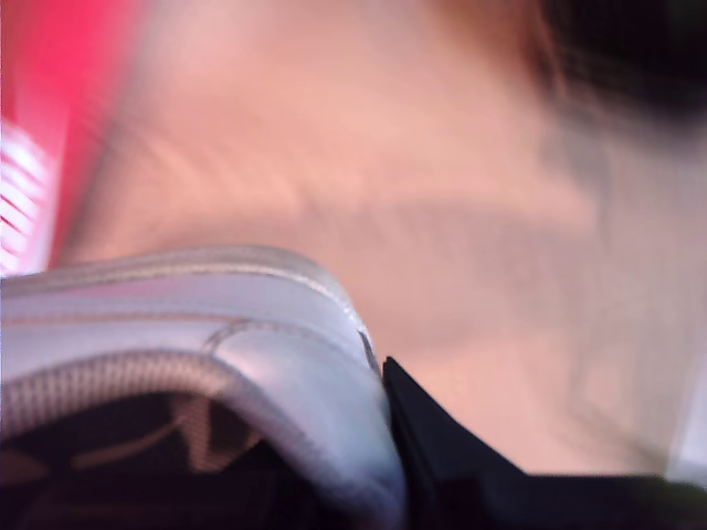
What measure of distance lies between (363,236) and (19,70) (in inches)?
7.81

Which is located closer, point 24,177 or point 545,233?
point 24,177

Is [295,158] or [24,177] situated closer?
[24,177]

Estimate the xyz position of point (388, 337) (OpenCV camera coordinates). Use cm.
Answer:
(1.8, 4.6, 32.1)

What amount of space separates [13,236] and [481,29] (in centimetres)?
29.3

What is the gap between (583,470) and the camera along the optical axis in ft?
1.062

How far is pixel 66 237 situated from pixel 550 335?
1.025ft

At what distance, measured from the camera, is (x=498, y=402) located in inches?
12.71

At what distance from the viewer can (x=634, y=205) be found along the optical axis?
32.1 cm

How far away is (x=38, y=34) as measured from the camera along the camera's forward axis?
24.3 cm

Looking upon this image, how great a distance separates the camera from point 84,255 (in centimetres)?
31.9

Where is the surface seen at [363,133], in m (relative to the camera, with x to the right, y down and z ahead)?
(0.002, -0.084, 0.317)

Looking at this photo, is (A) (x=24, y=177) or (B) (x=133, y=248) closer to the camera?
(A) (x=24, y=177)

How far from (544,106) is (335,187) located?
14.1 centimetres

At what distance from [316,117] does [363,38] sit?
57mm

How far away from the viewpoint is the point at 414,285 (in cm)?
32.1

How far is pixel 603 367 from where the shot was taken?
1.060 feet

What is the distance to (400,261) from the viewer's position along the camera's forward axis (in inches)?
12.61

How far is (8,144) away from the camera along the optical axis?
0.786ft

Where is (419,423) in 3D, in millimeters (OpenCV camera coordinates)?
(11, 30, 94)

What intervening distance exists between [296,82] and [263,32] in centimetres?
3.6
